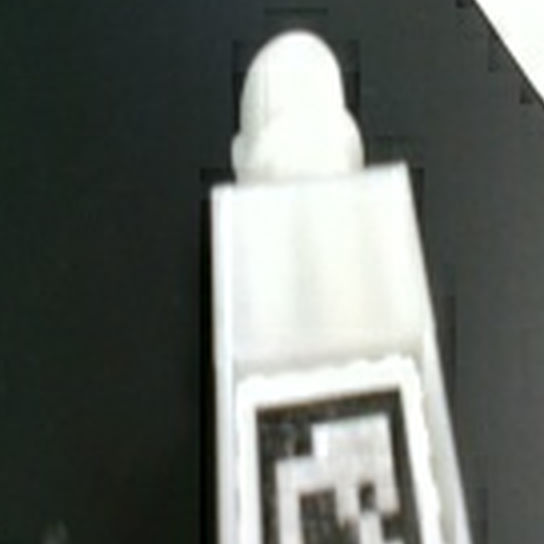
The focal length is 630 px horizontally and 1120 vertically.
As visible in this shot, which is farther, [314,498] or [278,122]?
[278,122]

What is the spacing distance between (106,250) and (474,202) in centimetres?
7.9

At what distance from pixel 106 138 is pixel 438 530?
9.6cm

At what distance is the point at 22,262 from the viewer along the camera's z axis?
5.25 inches

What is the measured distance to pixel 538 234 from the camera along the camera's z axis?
0.132 m

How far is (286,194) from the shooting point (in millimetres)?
97

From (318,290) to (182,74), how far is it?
7.4 centimetres

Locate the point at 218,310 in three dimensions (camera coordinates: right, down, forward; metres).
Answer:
(-0.008, 0.003, 0.090)

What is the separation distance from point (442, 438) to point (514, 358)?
47 mm

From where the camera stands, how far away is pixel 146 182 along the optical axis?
14.0 centimetres

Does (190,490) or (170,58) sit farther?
(170,58)

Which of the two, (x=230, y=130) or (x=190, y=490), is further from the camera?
(x=230, y=130)

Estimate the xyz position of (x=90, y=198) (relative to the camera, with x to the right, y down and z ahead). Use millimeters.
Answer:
(-39, -9, 139)

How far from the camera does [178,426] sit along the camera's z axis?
4.67 inches

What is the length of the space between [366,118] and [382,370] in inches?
2.63

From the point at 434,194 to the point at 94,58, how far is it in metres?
0.083

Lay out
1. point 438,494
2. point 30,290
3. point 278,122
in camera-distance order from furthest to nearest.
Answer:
point 30,290, point 278,122, point 438,494

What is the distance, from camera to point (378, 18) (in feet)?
0.518

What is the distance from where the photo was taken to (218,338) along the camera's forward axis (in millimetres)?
89

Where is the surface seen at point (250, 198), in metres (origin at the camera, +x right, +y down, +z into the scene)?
(-0.003, -0.006, 0.097)

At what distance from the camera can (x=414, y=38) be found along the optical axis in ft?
0.509

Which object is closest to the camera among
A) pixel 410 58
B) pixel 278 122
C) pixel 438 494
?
pixel 438 494

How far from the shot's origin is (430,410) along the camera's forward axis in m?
0.083
